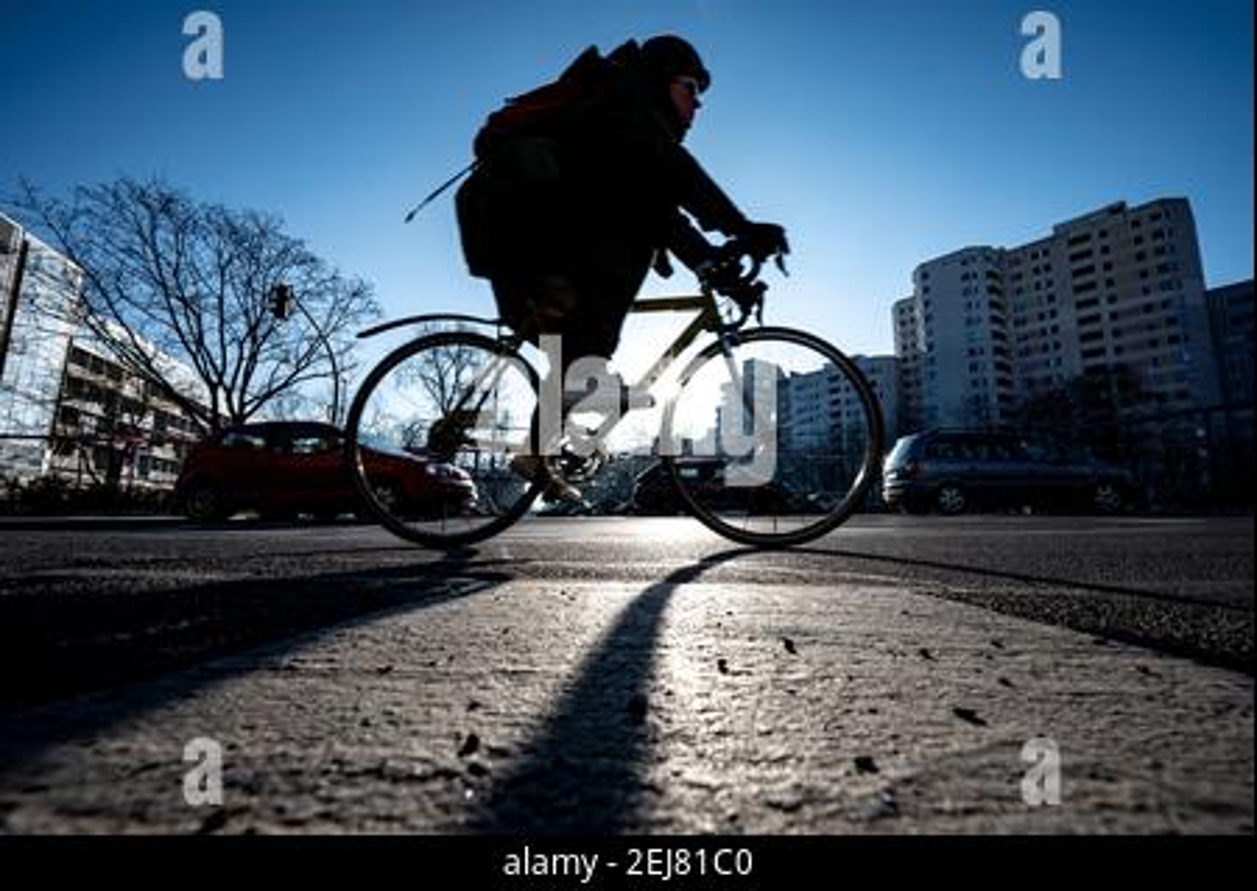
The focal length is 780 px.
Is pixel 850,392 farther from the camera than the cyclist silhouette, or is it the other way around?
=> pixel 850,392
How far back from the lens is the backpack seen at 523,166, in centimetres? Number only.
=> 94
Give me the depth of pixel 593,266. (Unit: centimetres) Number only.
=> 100
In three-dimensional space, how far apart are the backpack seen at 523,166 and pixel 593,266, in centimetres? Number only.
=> 15
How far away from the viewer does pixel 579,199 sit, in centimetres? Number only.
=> 100
